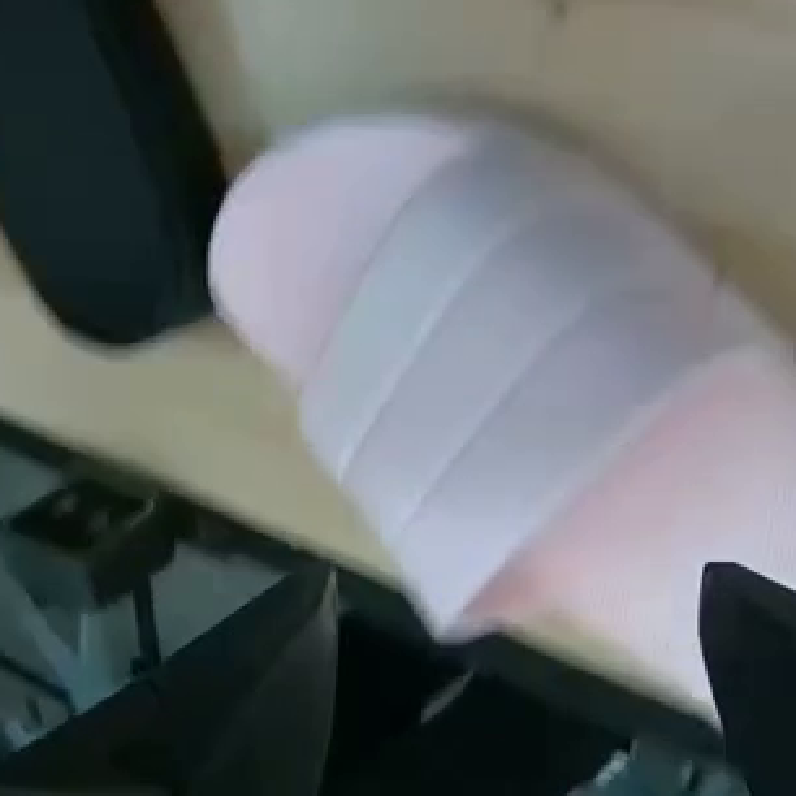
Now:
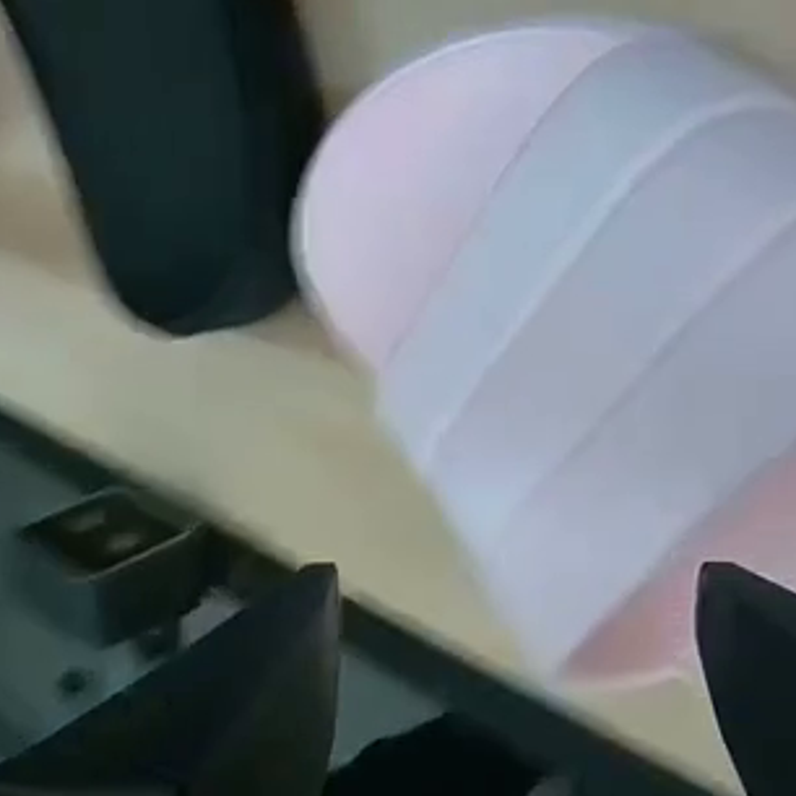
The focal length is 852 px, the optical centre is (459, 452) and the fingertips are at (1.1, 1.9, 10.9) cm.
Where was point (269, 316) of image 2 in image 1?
[190, 324]
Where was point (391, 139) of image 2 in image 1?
[285, 202]
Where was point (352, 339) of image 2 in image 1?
[273, 357]
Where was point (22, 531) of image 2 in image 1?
[10, 523]
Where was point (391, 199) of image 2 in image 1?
[290, 248]
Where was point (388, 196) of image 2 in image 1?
[287, 246]
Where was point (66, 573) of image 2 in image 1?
[52, 553]
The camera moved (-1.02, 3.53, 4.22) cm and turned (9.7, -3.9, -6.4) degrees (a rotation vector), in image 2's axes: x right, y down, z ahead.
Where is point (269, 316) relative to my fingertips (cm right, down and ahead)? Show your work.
Match in image 1: (190, 324)
Lens distortion: small
Without the rotation = (190, 324) rotated by (-9.7, 3.9, 6.4) degrees = (263, 445)
Shift in y = 445 − 316 = 129 px
Pixels from centre = 445 − 452 = -7 px
Depth = (focal length × move down − pixels from centre × move ahead) ÷ shift = (852 × 3.53 − (-7) × 4.22) ÷ 129 = (3007.56 − (-29.54)) ÷ 129 = 3037.1 ÷ 129 = 23.5 cm
Right of the camera = (x − centre x) × depth ÷ focal length = (269 − 459) × 23.5 ÷ 852 = -5.2 cm
Down from the camera = (y − centre y) × depth ÷ focal length = (316 − 452) × 23.5 ÷ 852 = -3.8 cm
Offset = (right, down, depth) − fingertips = (-5.2, -3.8, 23.5) − (1.1, 1.9, 10.9) = (-6.3, -5.7, 12.6) cm
Is that point where the fingertips would close? no
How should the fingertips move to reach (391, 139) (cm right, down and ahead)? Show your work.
Match in image 1: (285, 202)
Lens distortion: small
Without the rotation = (285, 202) rotated by (-9.7, 3.9, 6.4) degrees = (369, 340)
Shift in y = 340 − 139 = 201 px
Pixels from centre = 340 − 452 = -112 px
Depth = (focal length × move down − pixels from centre × move ahead) ÷ shift = (852 × 3.53 − (-112) × 4.22) ÷ 201 = (3007.56 − (-472.64)) ÷ 201 = 3480.2 ÷ 201 = 17.3 cm
Right of the camera = (x − centre x) × depth ÷ focal length = (391 − 459) × 17.3 ÷ 852 = -1.4 cm
Down from the camera = (y − centre y) × depth ÷ focal length = (139 − 452) × 17.3 ÷ 852 = -6.4 cm
Offset = (right, down, depth) − fingertips = (-1.4, -6.4, 17.3) − (1.1, 1.9, 10.9) = (-2.5, -8.3, 6.4) cm
Is that point where the fingertips would close? no
